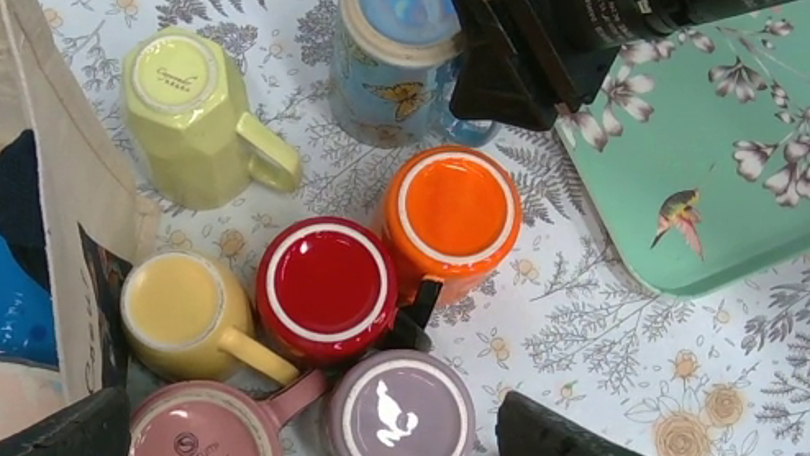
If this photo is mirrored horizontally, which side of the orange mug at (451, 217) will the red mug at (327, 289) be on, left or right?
right
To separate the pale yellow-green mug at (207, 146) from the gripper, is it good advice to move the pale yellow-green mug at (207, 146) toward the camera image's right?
no
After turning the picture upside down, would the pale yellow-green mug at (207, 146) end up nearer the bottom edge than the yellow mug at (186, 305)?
yes
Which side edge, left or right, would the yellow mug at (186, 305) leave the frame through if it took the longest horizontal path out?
right
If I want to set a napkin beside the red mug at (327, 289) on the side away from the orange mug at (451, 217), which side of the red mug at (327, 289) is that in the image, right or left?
left
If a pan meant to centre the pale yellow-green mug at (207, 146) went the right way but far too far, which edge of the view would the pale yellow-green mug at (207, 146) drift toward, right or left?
right
